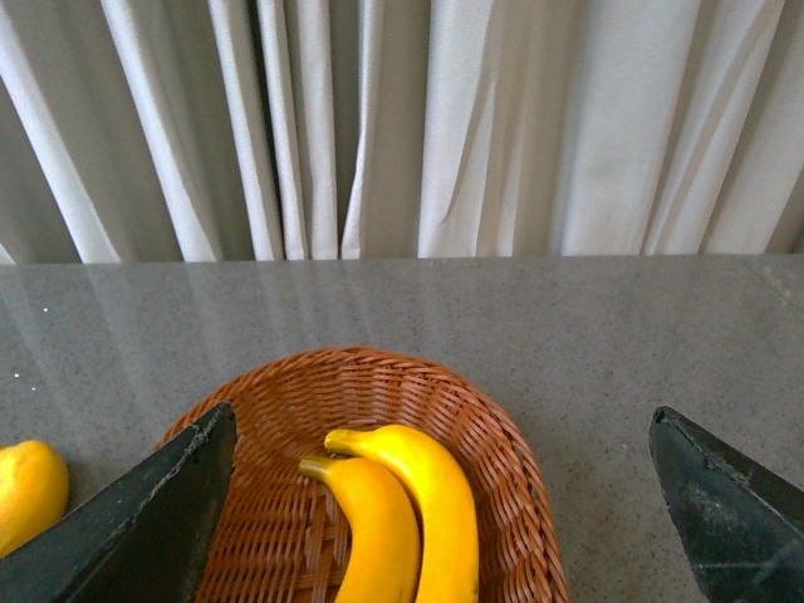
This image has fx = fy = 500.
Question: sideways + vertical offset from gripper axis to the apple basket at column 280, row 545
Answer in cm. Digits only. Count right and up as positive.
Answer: [-8.4, -21.3]

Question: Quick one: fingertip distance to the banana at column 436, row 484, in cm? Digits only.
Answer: 21.6

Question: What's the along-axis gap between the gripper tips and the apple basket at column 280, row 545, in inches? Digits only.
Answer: 4.6

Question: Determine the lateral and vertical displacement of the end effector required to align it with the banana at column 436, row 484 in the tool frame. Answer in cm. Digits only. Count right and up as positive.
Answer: [1.2, -17.2]

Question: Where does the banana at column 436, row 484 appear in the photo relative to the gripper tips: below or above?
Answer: below

